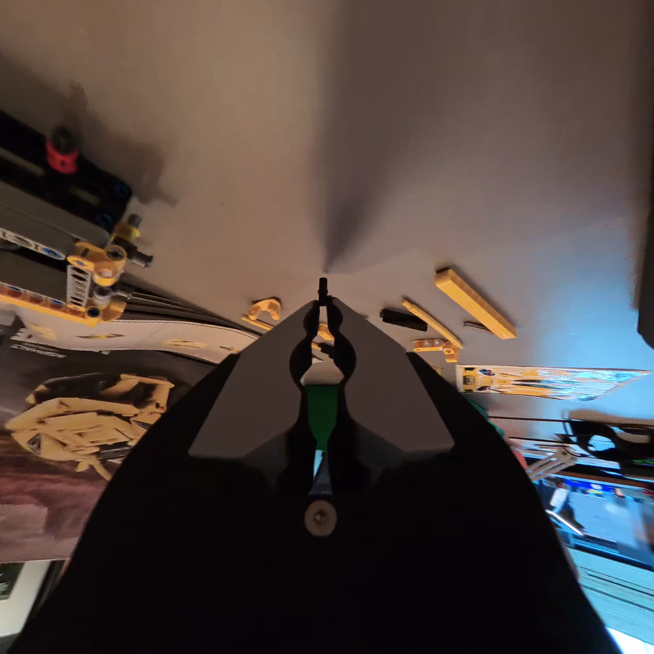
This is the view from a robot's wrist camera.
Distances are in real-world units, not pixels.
From the spot at pixel x=651, y=188, how far is the spot at pixel x=370, y=278?
Answer: 0.106 metres.
From the spot at pixel x=133, y=7, how far is the spot at pixel x=60, y=179?
Answer: 0.065 metres.
From the spot at pixel x=553, y=564, how far is the spot at pixel x=383, y=242?
Answer: 0.114 metres.
What's the camera's distance to the spot at pixel x=133, y=7?
Answer: 0.066 metres.
Tell me how far into the scene the spot at pixel x=651, y=188 sits, measured from the camera.
Answer: 0.086 metres.
